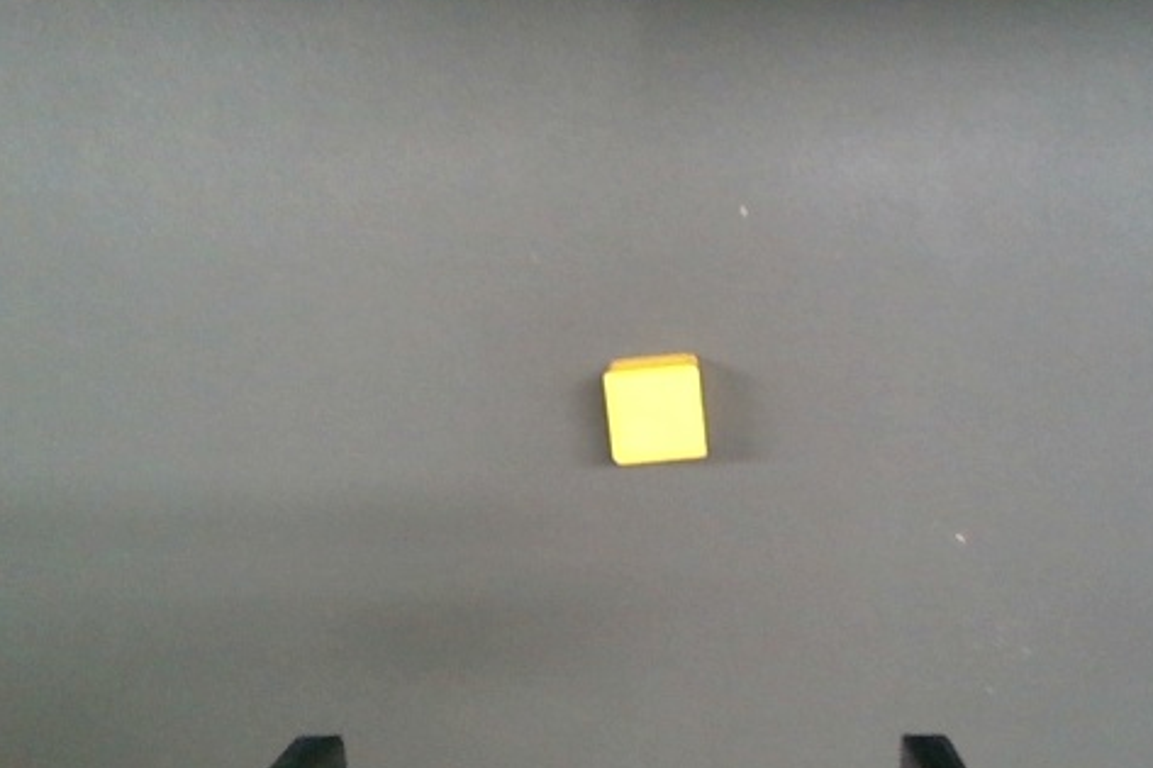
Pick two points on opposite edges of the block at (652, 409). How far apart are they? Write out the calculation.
Actual span ≈ 5.2 cm
Edge pixels: (607, 414), (704, 405)
Apparent span = sqrt((704 - 607)^2 + (414 - 405)^2) = 97 px
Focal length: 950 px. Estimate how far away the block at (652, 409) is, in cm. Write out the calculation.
Depth = focal length * actual span / apparent span = 950 * 5.2 / 97 = 50.9 cm
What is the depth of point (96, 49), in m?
0.526
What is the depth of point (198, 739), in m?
0.608
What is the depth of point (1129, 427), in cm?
55.6
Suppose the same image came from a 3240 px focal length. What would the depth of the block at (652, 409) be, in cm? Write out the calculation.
Depth = focal length * actual span / apparent span = 3240 * 5.2 / 97 = 173.7 cm
